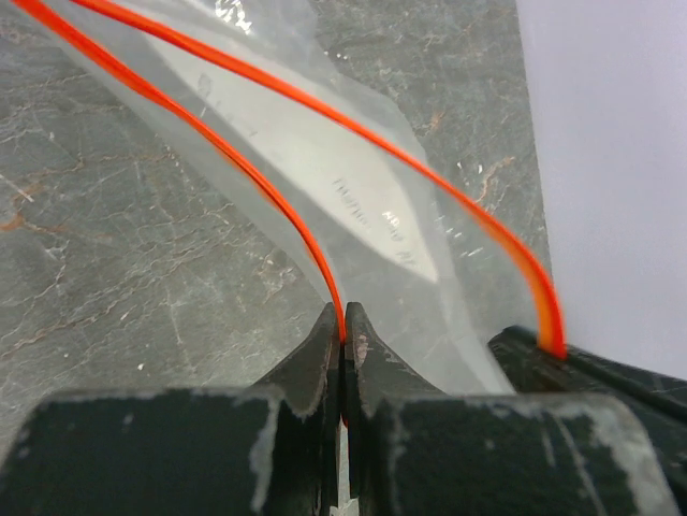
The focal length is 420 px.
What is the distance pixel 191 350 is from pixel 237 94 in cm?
16.1

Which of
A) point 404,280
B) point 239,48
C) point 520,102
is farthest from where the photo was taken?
point 520,102

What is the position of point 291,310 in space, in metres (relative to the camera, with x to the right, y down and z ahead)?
(-0.039, 0.035, 0.281)

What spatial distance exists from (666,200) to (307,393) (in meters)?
0.636

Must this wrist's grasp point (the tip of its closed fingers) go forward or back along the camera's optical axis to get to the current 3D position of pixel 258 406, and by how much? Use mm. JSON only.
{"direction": "back", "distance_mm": 116}

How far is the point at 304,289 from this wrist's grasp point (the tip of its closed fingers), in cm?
14.3

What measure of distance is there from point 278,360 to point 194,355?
0.057 metres

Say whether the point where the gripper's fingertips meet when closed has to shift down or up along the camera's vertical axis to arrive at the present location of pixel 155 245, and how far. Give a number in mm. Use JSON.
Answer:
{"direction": "up", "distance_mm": 25}

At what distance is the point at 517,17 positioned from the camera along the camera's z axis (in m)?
0.602

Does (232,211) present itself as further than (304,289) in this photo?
No

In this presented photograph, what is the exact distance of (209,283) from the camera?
0.241 meters

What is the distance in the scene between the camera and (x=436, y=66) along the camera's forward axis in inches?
17.05

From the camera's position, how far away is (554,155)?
2.041 feet

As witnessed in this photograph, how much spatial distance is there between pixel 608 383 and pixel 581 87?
0.575 metres

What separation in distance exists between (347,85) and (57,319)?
0.257 meters

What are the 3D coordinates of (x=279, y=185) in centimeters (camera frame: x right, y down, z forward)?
(-4.8, -4.9, 28.5)

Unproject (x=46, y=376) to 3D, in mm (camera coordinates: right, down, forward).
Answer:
(-135, 53, 184)

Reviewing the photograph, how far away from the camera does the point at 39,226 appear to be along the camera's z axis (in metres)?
0.186

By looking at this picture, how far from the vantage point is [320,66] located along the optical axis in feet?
1.037

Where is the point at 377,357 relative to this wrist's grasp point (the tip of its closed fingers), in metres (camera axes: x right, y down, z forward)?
(0.009, 0.003, -0.054)

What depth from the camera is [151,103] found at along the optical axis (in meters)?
0.225

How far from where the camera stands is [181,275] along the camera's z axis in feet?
0.755

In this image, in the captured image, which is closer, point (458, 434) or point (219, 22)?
point (458, 434)

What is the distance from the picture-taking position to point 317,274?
300 millimetres

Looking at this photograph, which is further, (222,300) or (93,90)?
(222,300)

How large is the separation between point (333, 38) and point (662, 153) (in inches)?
18.45

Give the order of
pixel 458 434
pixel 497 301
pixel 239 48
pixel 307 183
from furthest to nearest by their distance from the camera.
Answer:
pixel 497 301
pixel 307 183
pixel 239 48
pixel 458 434
